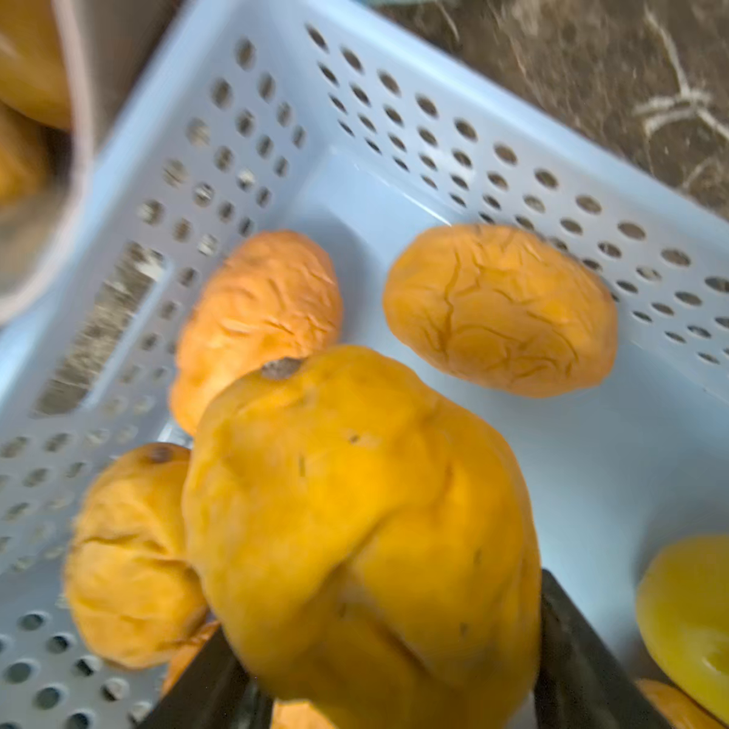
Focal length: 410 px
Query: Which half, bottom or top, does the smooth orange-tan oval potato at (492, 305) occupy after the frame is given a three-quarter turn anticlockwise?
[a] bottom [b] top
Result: a
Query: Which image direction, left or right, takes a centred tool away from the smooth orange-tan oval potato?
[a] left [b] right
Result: a
